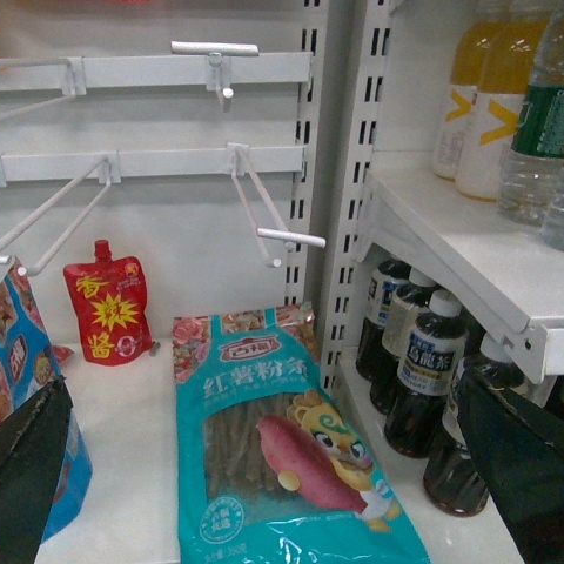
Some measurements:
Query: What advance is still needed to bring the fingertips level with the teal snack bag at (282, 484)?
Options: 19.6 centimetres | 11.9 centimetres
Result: 19.6 centimetres
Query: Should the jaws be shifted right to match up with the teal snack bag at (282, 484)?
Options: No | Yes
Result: Yes
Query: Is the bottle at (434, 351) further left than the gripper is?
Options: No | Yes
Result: No
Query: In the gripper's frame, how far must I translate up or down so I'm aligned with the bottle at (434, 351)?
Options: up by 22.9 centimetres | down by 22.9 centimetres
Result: down by 22.9 centimetres
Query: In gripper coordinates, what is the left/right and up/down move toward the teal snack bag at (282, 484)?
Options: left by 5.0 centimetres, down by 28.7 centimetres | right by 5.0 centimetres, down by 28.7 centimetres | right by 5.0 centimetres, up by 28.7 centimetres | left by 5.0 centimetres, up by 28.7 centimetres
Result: right by 5.0 centimetres, down by 28.7 centimetres
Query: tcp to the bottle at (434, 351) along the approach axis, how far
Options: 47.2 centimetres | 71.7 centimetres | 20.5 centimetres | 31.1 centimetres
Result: 31.1 centimetres
